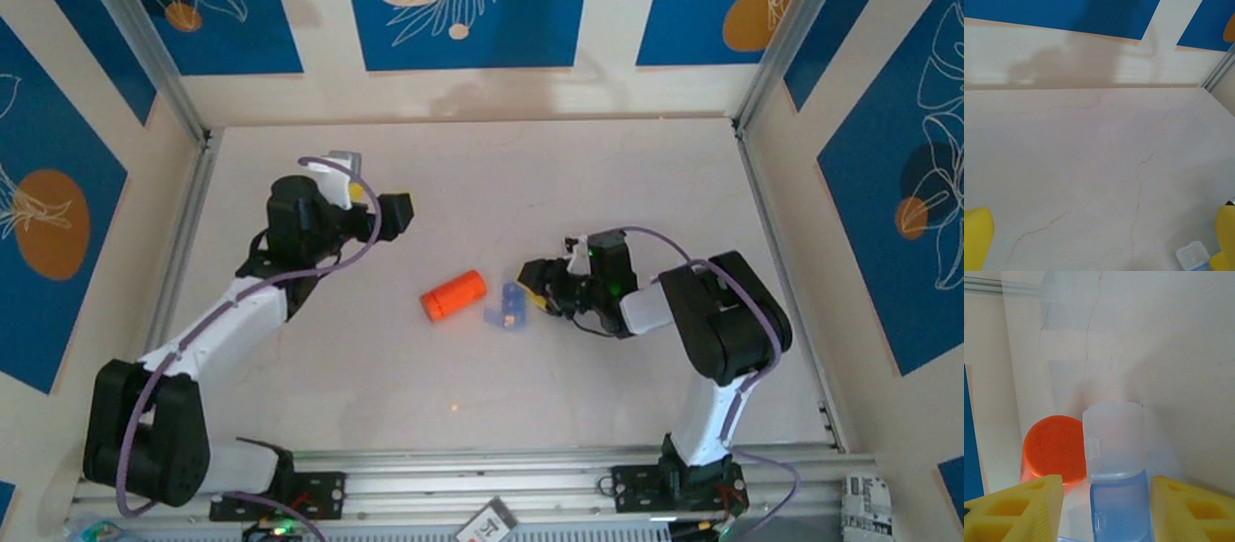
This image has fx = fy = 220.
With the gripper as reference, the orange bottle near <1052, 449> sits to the left.
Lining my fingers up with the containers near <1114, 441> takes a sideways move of 0.1 inches right.
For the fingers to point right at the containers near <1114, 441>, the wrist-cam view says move up.
